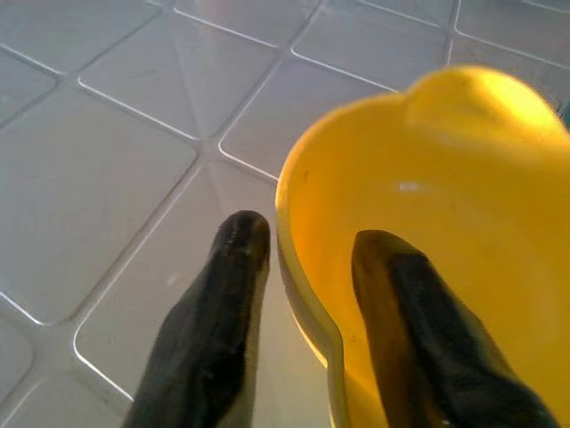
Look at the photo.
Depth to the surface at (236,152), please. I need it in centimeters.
19.3 centimetres
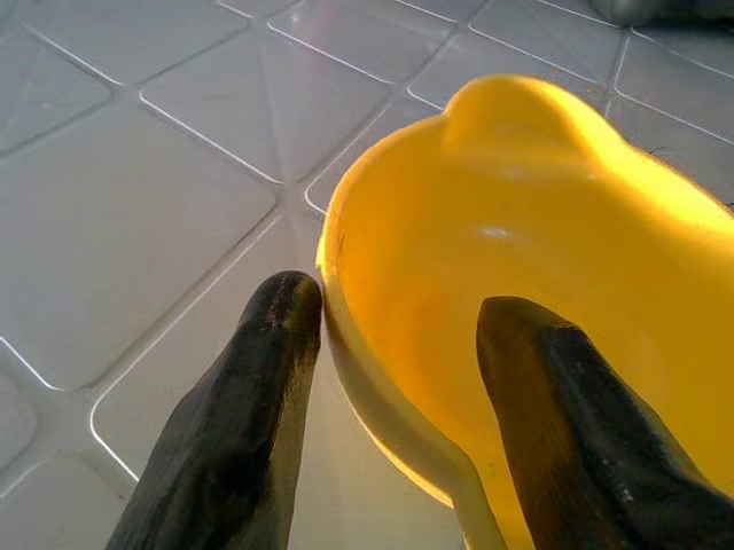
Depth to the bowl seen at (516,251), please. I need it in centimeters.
16.4 centimetres
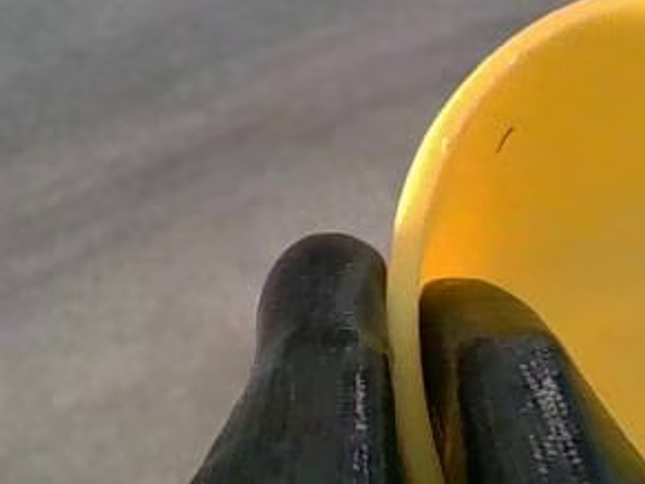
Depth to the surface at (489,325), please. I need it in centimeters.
7.8 centimetres
